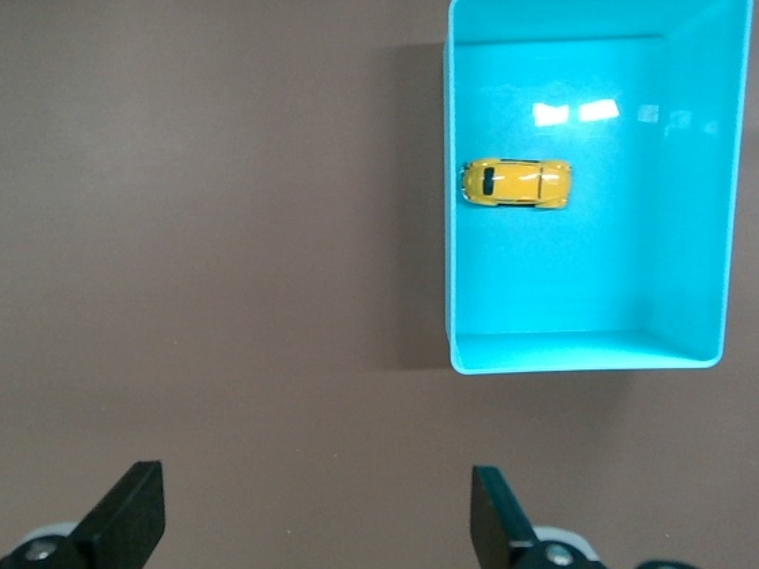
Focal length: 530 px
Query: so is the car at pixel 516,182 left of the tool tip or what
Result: No.
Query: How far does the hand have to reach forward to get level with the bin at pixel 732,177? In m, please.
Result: 0.261
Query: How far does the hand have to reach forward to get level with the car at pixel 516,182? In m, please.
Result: 0.359
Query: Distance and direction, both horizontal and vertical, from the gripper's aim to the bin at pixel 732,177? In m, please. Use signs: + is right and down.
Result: (+0.312, -0.116)
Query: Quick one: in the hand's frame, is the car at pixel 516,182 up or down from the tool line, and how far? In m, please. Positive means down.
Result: -0.119
